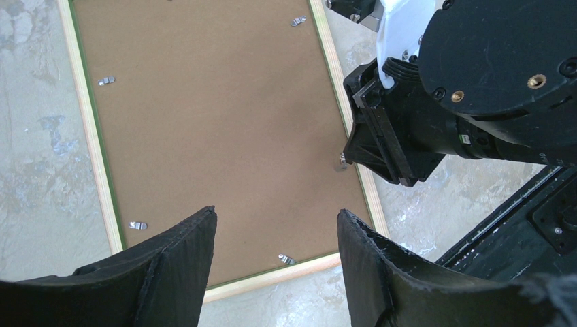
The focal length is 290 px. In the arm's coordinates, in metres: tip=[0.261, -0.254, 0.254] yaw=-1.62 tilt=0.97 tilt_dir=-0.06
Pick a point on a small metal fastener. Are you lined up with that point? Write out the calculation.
Small metal fastener: at (135, 225)
Going straight down, the gripper lands at: (282, 207)
Offset right in the picture: about -0.183 m
Offset up in the picture: about -0.022 m
Picture right, in the arm's axes = (cos(yaw), sin(yaw)) = (cos(-1.62), sin(-1.62)) = (-0.049, -0.999)
Picture up, in the arm's axes = (-sin(yaw), cos(yaw)) = (0.999, -0.049)
Move = offset right * picture right + offset up * picture up = -0.183 * (-0.049, -0.999) + (-0.022) * (0.999, -0.049) = (-0.013, 0.184) m
New position = tip + move = (0.261, -0.254) + (-0.013, 0.184) = (0.248, -0.070) m
Length of the move = sqrt((-0.013)^2 + 0.184^2) = 0.184 m
Lined up (within 0.02 m)? 0.184 >= 0.02, so no
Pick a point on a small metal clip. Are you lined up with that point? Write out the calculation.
Small metal clip: at (299, 20)
Going straight down, the gripper lands at: (282, 207)
Offset right in the picture: about 0.022 m
Offset up in the picture: about 0.251 m
Picture right, in the arm's axes = (cos(yaw), sin(yaw)) = (cos(-1.62), sin(-1.62)) = (-0.049, -0.999)
Picture up, in the arm's axes = (-sin(yaw), cos(yaw)) = (0.999, -0.049)
Move = offset right * picture right + offset up * picture up = 0.022 * (-0.049, -0.999) + 0.251 * (0.999, -0.049) = (0.250, -0.034) m
New position = tip + move = (0.261, -0.254) + (0.250, -0.034) = (0.511, -0.288) m
Length of the move = sqrt(0.250^2 + (-0.034)^2) = 0.252 m
Lined up (within 0.02 m)? 0.252 >= 0.02, so no
